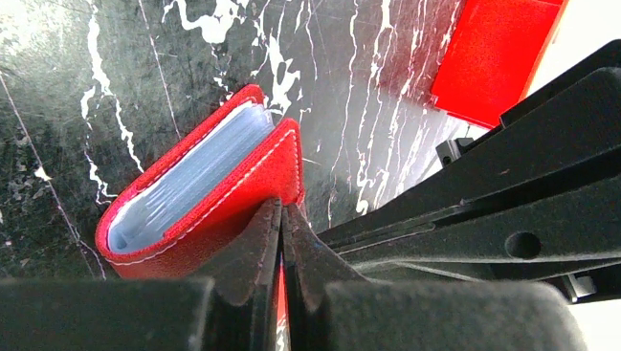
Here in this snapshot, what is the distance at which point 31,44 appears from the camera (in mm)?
80

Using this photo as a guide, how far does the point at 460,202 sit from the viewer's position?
0.139 meters

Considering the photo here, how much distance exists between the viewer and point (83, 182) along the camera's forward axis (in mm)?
106

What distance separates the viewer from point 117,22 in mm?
94

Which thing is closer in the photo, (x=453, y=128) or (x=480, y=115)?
(x=480, y=115)

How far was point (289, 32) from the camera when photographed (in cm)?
15.7

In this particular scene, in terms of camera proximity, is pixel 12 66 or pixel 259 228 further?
pixel 259 228

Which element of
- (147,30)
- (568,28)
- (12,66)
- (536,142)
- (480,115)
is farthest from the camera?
(568,28)

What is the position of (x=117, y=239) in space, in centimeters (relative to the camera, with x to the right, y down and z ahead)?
(-5.6, 1.9, 11.7)

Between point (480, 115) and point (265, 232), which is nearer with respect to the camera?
point (265, 232)

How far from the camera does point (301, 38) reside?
16.8 centimetres

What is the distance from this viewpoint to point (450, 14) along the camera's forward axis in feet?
1.145

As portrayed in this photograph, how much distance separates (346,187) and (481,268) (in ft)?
0.484

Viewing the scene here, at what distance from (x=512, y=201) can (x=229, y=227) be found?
90mm

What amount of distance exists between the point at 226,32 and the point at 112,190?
0.059 meters

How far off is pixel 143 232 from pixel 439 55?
1.071 ft

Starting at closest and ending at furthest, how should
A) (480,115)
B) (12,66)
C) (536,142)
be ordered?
(12,66) → (536,142) → (480,115)

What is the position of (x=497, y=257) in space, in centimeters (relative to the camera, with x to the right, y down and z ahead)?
(5.8, 2.5, 13.2)

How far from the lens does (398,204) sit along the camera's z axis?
14.7 centimetres

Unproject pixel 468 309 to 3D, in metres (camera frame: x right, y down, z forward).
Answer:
(0.012, 0.011, 0.034)

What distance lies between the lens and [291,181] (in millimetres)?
149

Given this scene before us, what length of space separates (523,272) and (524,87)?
263 millimetres

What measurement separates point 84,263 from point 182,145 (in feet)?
0.148
